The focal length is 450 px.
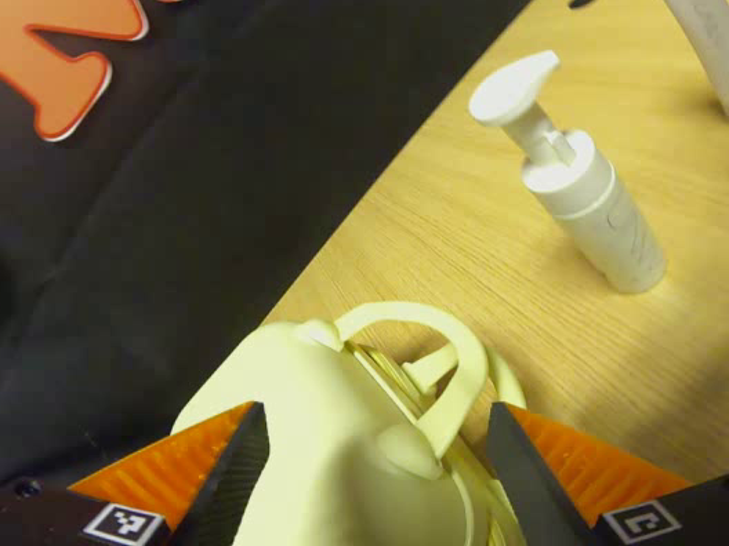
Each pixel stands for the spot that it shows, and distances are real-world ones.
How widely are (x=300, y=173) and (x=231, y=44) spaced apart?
0.235m

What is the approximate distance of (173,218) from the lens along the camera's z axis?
1.917 feet

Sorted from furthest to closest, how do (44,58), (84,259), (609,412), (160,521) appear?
(84,259), (44,58), (609,412), (160,521)

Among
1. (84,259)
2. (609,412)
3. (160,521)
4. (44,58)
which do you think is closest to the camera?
(160,521)

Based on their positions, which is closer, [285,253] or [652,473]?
[652,473]

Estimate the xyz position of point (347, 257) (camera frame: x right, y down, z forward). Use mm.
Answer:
(-25, -26, 642)

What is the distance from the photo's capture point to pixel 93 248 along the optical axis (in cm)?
54.9

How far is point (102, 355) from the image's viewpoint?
0.608m

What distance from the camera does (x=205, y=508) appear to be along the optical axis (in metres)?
0.087

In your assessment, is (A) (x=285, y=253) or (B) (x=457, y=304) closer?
(B) (x=457, y=304)

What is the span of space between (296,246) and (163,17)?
16.97 inches

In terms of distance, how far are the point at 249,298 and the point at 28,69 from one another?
513 mm

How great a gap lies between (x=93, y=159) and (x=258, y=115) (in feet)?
0.793

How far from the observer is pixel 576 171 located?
20.8 centimetres

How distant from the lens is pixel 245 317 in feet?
2.293

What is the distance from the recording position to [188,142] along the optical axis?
54.3cm

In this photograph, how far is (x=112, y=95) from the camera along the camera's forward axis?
18.05 inches

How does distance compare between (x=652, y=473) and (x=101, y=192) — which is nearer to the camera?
(x=652, y=473)

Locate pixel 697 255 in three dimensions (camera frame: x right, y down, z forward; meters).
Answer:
(0.250, -0.008, 0.264)

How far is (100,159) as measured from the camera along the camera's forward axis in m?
0.496

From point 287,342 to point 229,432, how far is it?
0.642 ft

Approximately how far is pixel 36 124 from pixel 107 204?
0.542ft

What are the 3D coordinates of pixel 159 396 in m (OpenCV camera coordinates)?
(-0.347, 0.246, 0.672)
